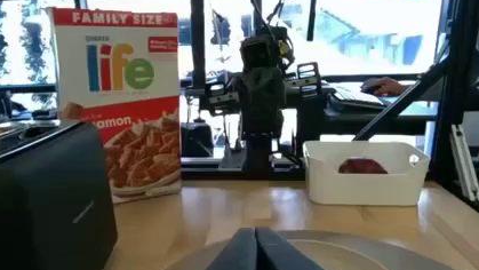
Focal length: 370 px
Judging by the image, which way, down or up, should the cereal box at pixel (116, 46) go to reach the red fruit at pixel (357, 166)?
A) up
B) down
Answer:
B)
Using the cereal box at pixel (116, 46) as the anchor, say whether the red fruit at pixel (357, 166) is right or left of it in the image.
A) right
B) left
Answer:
A)
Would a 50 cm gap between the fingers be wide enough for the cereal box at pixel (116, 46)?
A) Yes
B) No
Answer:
A)
